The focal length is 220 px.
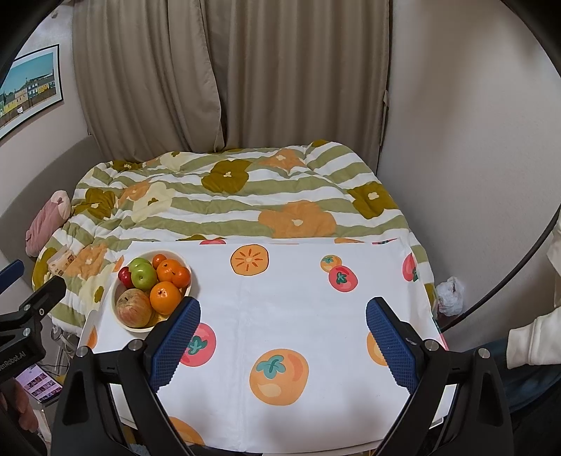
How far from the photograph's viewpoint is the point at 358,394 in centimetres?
25.1

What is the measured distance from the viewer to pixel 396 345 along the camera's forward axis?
7.6 centimetres

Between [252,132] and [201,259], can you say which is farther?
[252,132]

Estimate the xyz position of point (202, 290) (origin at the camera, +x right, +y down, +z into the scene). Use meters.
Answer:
(-0.154, 0.099, 0.394)

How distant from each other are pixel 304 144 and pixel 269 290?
3.911 ft

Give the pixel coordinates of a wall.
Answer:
[473, 140]

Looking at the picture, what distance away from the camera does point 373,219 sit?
77.9 centimetres

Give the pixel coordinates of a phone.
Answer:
(38,382)

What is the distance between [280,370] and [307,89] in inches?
53.67

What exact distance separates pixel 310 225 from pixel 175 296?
21.39 inches

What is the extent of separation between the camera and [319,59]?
90.7 centimetres

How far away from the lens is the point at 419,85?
693mm

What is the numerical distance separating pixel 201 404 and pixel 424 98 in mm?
1320

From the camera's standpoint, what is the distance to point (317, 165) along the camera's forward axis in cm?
109.7

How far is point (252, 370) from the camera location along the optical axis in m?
0.287

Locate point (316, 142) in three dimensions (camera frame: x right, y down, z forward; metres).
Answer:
(0.208, -0.560, 1.145)

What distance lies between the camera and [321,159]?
3.568 ft

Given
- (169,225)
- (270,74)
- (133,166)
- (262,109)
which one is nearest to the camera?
(169,225)

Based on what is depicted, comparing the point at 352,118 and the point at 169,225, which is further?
the point at 352,118
